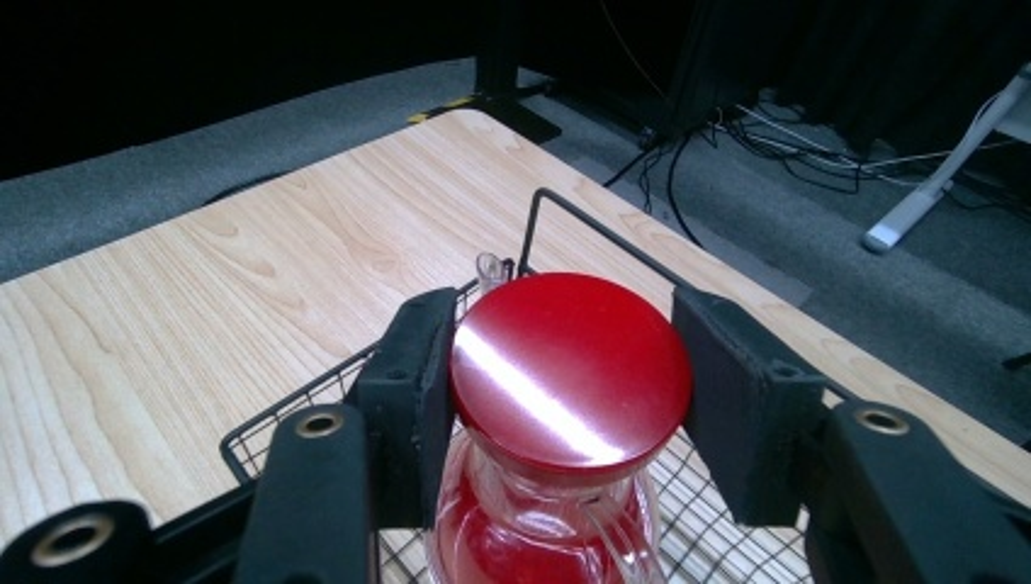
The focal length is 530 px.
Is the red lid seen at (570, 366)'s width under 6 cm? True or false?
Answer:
True.
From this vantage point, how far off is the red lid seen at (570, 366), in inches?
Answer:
3 in.
